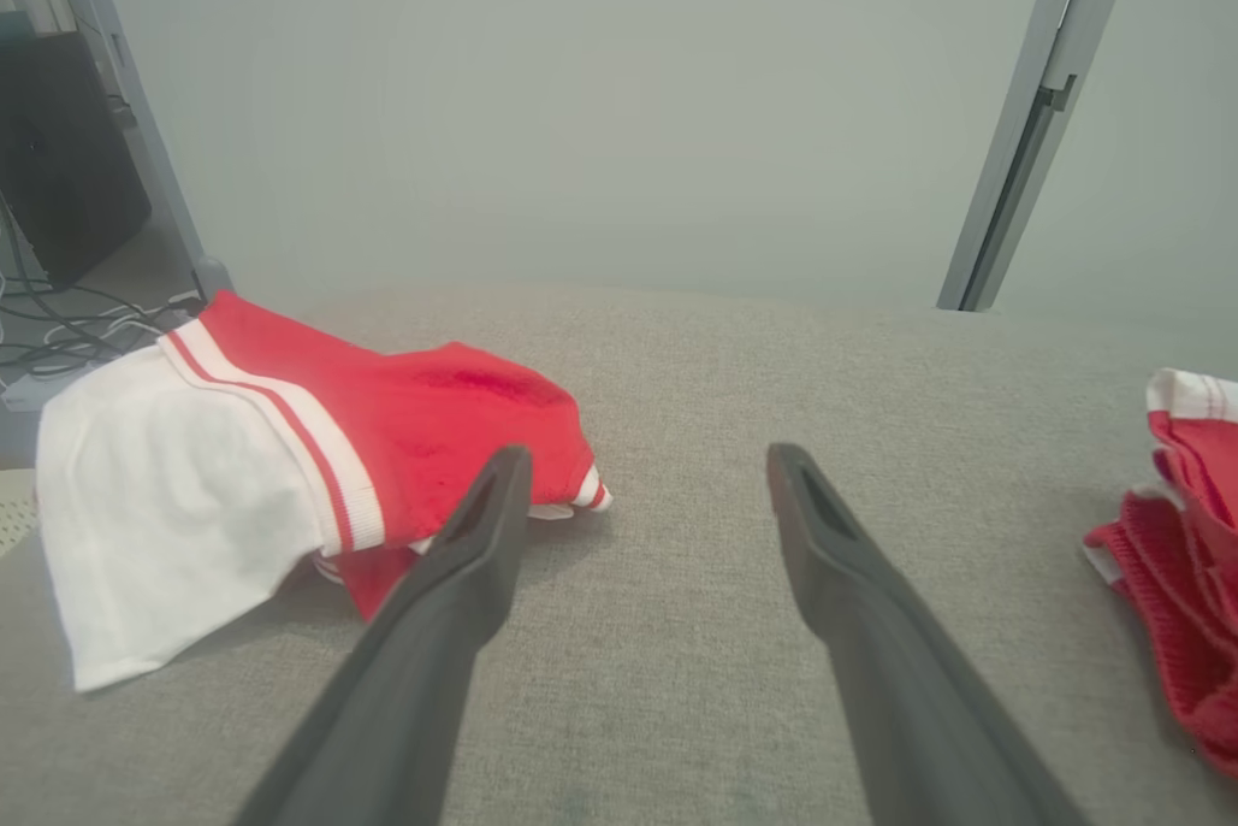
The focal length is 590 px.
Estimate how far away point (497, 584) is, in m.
0.082
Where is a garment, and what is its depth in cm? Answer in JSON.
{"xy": [261, 444], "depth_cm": 18.6}
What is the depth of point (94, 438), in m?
0.208
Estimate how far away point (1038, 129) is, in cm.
61.3
